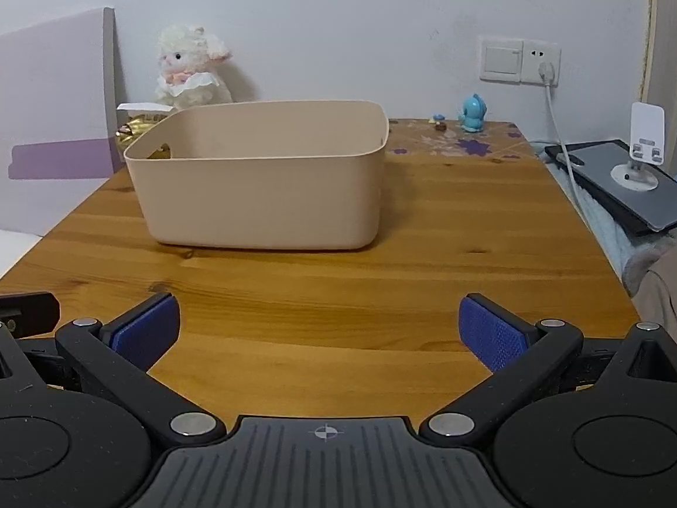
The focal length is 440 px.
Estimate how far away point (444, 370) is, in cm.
32.0
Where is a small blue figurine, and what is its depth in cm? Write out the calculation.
Location: (472, 113)
Endpoints: (468, 132), (476, 93)
Size in pixels = √((476 − 468)² + (132 − 93)²) = 40 px
Physical size ≈ 7.5 cm
Distance from the camera = focal length × physical size ÷ size in pixels = 440 × 7.5 ÷ 40 = 82.5 cm
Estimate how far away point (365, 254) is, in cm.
47.1
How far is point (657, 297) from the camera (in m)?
0.479
